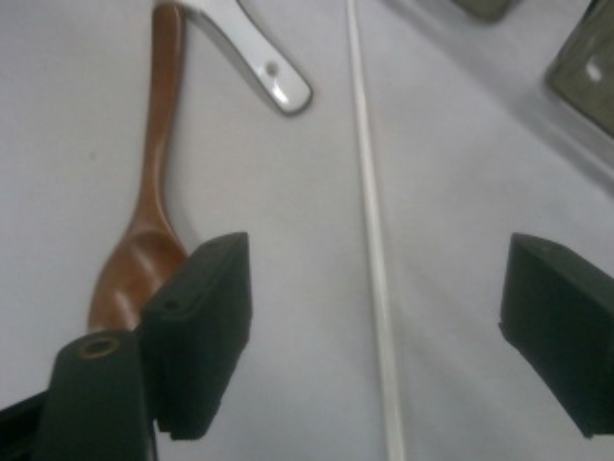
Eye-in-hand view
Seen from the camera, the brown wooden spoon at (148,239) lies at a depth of 16.5 centimetres.
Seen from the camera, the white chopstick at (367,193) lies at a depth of 17.7 centimetres.
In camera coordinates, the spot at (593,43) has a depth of 14.9 centimetres.
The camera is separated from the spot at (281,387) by 16.0 centimetres.
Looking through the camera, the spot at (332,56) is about 19.9 centimetres away.
